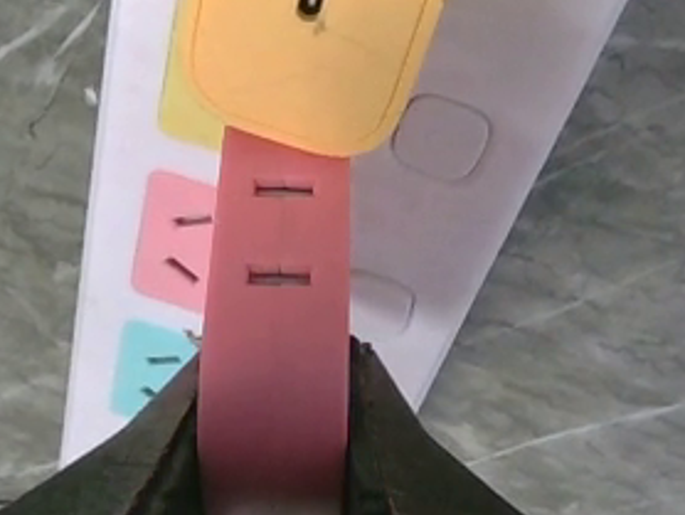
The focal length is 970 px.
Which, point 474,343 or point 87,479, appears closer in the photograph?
point 87,479

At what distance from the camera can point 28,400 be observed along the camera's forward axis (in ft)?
0.93

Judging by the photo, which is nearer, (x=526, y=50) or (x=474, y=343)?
(x=526, y=50)

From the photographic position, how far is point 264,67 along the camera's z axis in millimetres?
114

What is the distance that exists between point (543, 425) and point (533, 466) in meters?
0.02

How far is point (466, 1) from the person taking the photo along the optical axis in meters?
0.15

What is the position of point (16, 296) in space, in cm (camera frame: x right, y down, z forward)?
(-8.7, 1.0, 25.6)

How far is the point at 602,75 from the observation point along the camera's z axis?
0.18 metres

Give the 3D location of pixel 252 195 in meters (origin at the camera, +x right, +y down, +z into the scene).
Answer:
(-0.011, -0.008, 0.118)

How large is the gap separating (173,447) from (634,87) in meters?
0.12

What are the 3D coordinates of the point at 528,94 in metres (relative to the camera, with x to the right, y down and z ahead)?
(0.030, -0.026, 0.157)

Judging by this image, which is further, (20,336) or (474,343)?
(20,336)

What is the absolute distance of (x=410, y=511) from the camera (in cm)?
8.4

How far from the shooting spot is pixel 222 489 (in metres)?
0.11

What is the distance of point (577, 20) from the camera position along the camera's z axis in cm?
14.8

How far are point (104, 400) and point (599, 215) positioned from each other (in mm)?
120

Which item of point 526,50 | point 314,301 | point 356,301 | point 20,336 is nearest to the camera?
point 314,301

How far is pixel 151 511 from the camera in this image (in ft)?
0.30

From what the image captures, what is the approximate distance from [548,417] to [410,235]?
0.09m

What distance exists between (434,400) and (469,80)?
0.379 feet

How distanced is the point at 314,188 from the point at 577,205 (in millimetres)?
102

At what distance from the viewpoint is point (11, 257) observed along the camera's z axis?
0.25 metres

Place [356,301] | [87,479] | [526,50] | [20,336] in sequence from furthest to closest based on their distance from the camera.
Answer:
1. [20,336]
2. [356,301]
3. [526,50]
4. [87,479]
